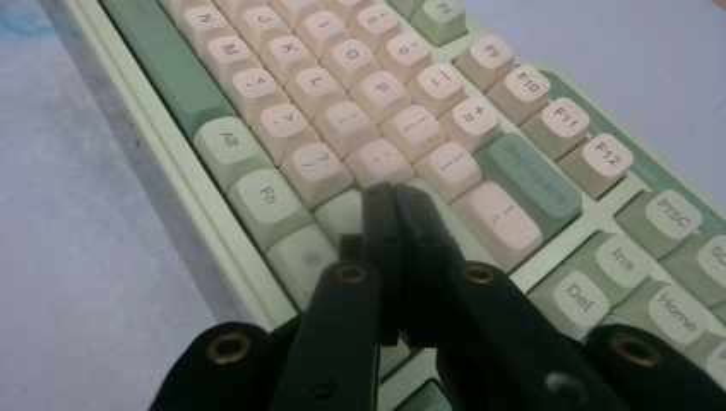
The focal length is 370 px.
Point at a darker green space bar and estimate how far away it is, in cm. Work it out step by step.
Pixel: (196, 100)
Endpoints: (145, 73), (187, 45)
Apparent size = √((187 - 145)² + (73 - 45)²) = 50 px
True size ≈ 1.7 cm
Distance = focal length × true size / apparent size = 370 × 1.7 / 50 = 12.6 cm
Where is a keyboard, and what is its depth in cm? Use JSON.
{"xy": [300, 100], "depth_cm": 12.9}
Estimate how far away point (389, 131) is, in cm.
12.8
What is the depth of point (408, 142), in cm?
12.5
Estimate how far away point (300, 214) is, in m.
0.108
